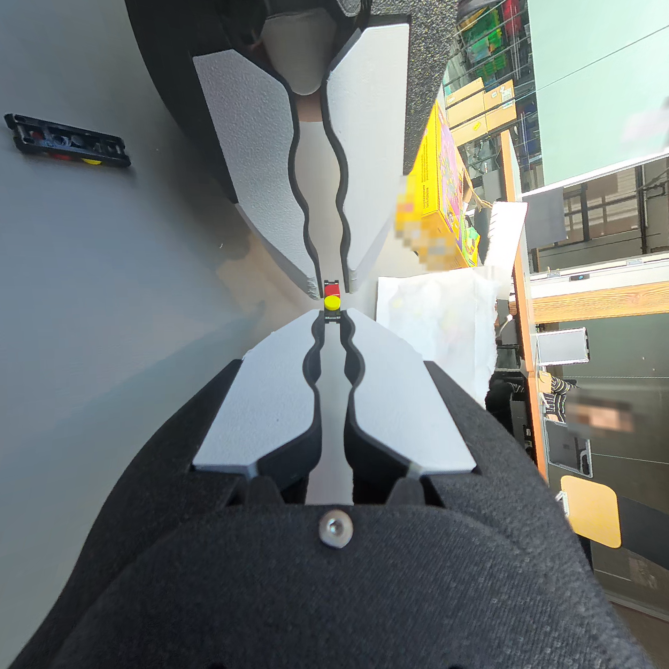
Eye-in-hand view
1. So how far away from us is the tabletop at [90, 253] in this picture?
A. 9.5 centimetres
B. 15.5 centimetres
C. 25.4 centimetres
A
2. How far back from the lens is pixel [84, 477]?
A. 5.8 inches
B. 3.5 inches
B
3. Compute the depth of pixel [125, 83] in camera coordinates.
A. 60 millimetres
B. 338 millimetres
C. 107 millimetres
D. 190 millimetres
C
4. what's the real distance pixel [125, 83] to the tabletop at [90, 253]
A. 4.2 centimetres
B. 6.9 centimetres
B
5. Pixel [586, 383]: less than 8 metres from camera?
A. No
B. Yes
B
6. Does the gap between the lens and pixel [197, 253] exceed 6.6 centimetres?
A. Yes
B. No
A
